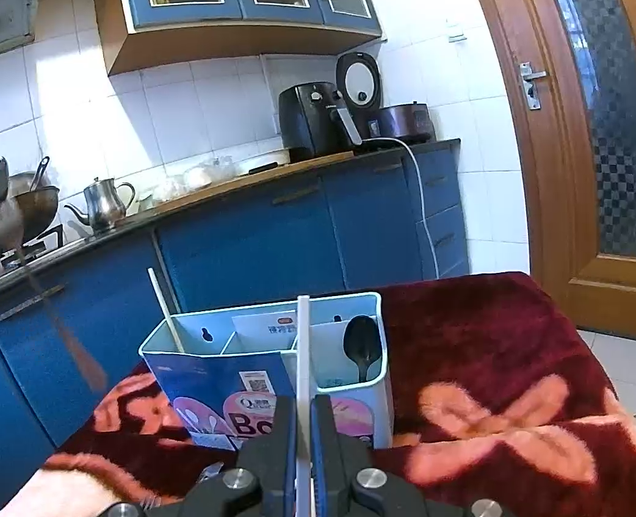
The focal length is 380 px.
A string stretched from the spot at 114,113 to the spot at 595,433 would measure 137.7 centimeters.
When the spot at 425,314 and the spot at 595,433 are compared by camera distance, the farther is the spot at 425,314.
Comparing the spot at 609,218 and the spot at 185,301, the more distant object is the spot at 609,218.
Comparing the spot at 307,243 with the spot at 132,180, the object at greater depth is the spot at 132,180.
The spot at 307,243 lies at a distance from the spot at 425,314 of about 54.7 centimeters.
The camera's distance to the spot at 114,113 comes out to 105.7 centimeters.
